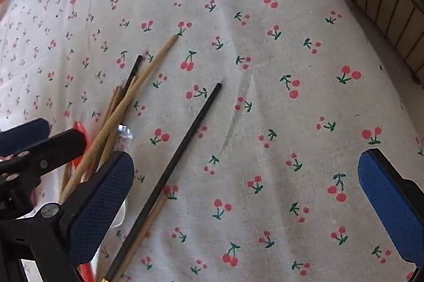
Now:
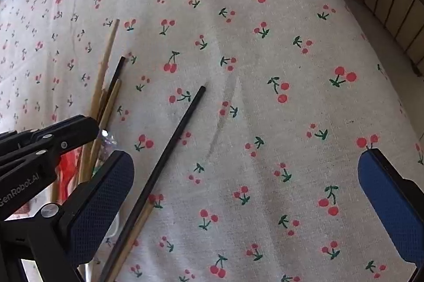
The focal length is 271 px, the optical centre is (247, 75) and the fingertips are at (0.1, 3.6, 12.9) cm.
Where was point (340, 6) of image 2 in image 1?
[345, 12]
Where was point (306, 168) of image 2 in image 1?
[316, 157]
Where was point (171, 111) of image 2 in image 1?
[188, 106]
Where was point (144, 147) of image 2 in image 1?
[160, 140]
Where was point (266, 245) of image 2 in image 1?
[277, 231]
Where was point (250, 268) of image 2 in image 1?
[262, 255]
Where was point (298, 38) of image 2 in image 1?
[307, 40]
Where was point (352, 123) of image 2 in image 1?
[357, 116]
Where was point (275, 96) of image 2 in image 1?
[287, 92]
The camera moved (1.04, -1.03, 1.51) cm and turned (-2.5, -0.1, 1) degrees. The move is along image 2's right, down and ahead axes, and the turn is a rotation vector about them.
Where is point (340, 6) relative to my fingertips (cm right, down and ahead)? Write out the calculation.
In image 1: (345, 12)
Lens distortion: small
Without the rotation = (345, 12) rotated by (2.5, 0.1, -1) degrees = (345, -2)
Shift in y = -2 − 6 = -8 px, too small to triangulate
Depth by eye ≈ 18.3 cm
Right of the camera ≈ 6.7 cm
Down from the camera ≈ -5.0 cm
From the fingertips = (right, down, depth) − fingertips = (6.7, -5.0, 18.3) − (0.1, 3.6, 12.9) = (6.6, -8.6, 5.4) cm
Is that point where the fingertips would close? no
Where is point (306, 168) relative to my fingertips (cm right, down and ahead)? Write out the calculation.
In image 1: (316, 157)
Lens distortion: small
Without the rotation = (316, 157) rotated by (2.5, 0.1, -1) degrees = (317, 143)
Shift in y = 143 − 168 = -25 px
Pixels from centre = 143 − 75 = 68 px
Depth = (focal length × move down − pixels from centre × move ahead) / shift = (271 × (-1.03) − 68 × 1.51) / (-25) = (-279.13 − 102.68) / (-25) = -381.81 / (-25) = 15.3 cm
Right of the camera ≈ 3.6 cm
Down from the camera ≈ 5.6 cm
From the fingertips = (right, down, depth) − fingertips = (3.6, 5.6, 15.3) − (0.1, 3.6, 12.9) = (3.5, 2.0, 2.4) cm
Is that point where the fingertips would close? no
